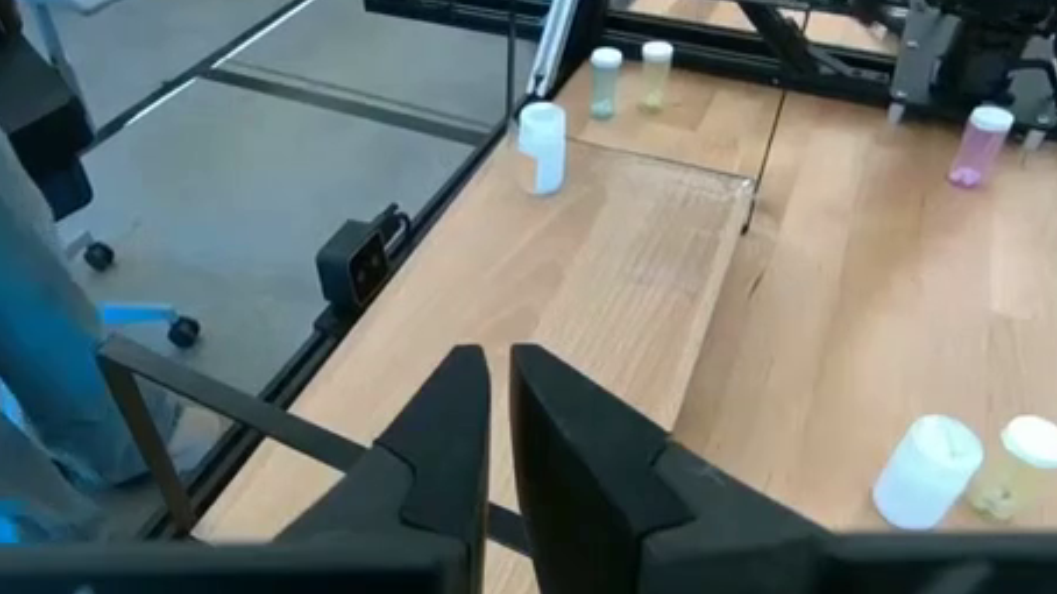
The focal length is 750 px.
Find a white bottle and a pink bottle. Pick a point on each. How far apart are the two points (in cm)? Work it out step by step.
White bottle: pixel (541, 122), depth ≈ 52.8 cm
Pink bottle: pixel (990, 122), depth ≈ 57.7 cm
Gap across the image ≈ 35.7 cm
Depth gap = 57.7 - 52.8 = 4.9 cm
Distance = √(gap across the image² + depth gap²) = √(35.7² + 4.9²) = 36.0 cm
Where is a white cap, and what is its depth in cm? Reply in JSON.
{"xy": [1037, 441], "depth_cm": 36.4}
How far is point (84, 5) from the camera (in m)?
1.187
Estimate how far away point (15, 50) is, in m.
1.380
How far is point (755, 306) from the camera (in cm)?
52.5
